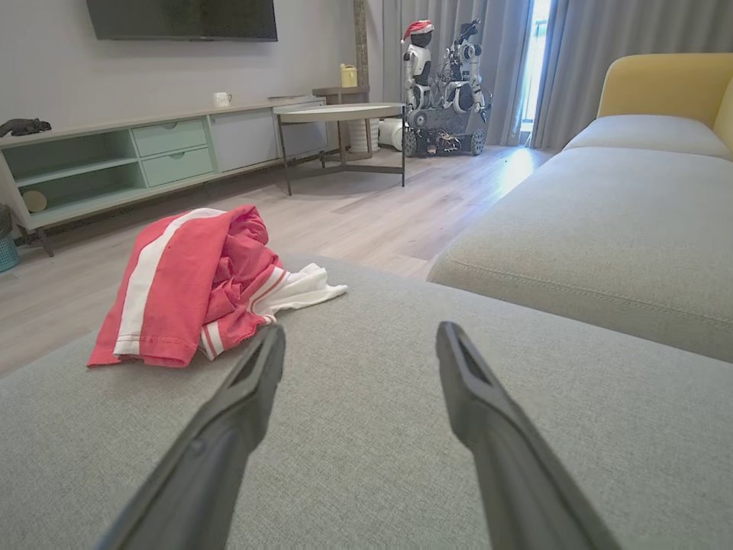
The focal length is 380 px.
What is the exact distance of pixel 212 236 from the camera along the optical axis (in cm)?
39.0

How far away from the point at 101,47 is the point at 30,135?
0.692m

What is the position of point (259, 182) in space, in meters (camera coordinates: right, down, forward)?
(-0.767, -0.658, 2.730)

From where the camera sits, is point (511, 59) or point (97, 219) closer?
point (97, 219)

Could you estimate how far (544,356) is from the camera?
332mm

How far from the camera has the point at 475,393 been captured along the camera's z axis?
81mm

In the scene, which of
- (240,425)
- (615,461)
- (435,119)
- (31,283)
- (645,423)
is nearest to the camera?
(240,425)

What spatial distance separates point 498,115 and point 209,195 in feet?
8.723

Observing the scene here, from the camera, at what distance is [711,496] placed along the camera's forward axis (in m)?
0.205

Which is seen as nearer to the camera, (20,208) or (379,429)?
(379,429)

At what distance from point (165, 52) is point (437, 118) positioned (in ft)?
6.919

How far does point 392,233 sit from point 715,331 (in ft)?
4.377

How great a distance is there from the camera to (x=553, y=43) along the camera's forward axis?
125.44 inches

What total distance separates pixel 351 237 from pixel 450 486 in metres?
1.505

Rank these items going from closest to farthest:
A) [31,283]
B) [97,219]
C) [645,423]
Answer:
1. [645,423]
2. [31,283]
3. [97,219]

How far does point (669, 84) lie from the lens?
2.202m

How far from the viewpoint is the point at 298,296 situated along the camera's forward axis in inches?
17.25

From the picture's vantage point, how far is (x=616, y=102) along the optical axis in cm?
242.9

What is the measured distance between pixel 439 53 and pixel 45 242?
11.383 feet

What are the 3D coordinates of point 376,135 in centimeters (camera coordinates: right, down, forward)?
(9.1, -129.5, 361.6)

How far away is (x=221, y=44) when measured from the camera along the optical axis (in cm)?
249.6

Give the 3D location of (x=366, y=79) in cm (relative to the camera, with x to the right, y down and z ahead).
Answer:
(-0.1, -169.1, 339.0)

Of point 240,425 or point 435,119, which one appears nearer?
point 240,425
